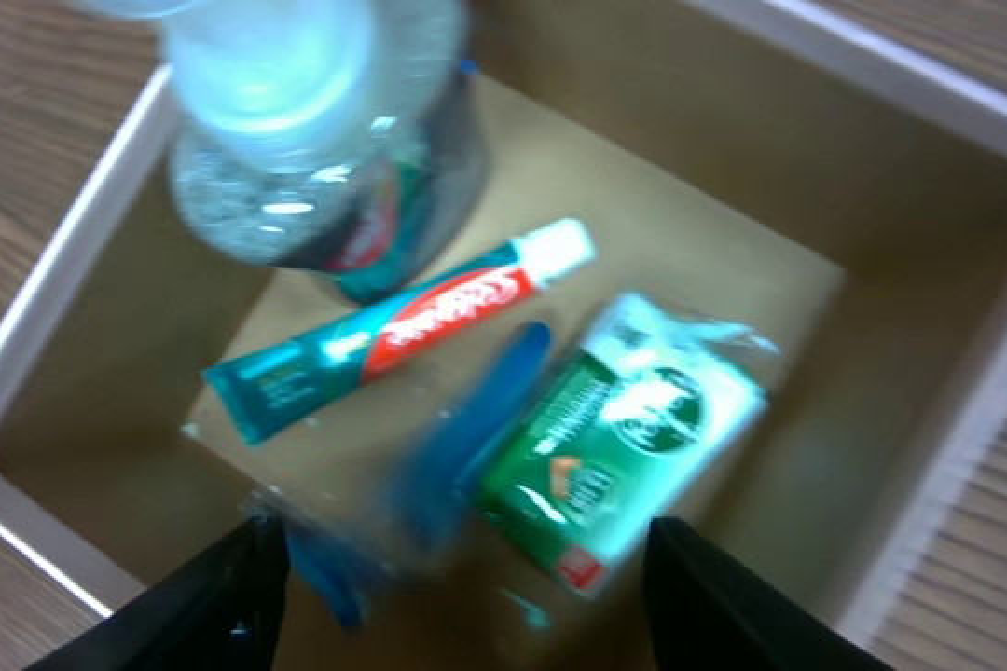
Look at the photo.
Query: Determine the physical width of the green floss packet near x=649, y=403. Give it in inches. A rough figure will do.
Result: Looks like 2 inches.
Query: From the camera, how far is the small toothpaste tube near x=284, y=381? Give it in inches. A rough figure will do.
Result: I'd say 8 inches.
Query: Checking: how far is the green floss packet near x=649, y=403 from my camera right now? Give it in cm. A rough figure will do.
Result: That's 18 centimeters.
